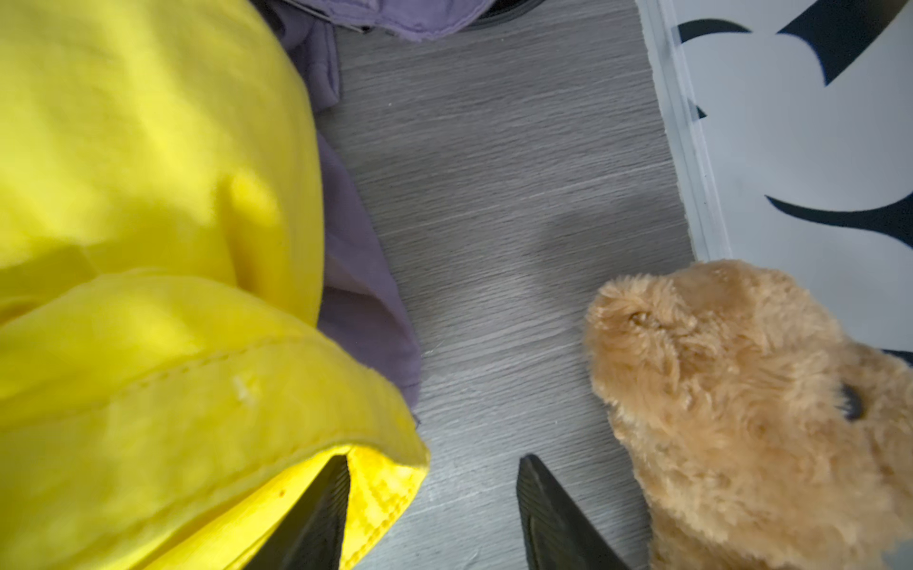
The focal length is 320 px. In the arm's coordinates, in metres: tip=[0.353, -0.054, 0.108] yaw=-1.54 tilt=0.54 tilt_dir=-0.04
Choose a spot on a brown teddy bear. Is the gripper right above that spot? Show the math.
Brown teddy bear: at (741, 419)
Where the gripper would land: (435, 390)
Offset right in the image ≈ 0.113 m
Offset up in the image ≈ 0.008 m, ignoring height (the point only appears below the landing spot because of the viewpoint)
Image right, in the arm's axes = (cos(yaw), sin(yaw)) = (cos(-1.54), sin(-1.54)) = (0.031, -1.000)
Image up, in the arm's axes = (-sin(yaw), cos(yaw)) = (1.000, 0.031)
Move = offset right · image right + offset up · image up = 0.113 · (0.031, -1.000) + 0.008 · (1.000, 0.031) = (0.012, -0.113) m
Goal = tip + move = (0.353, -0.054) + (0.012, -0.113) = (0.365, -0.167) m
Distance to move = √(0.012² + (-0.113)²) = 0.114 m
Lined up (within 0.02 m)? 0.114 ≥ 0.02, so no
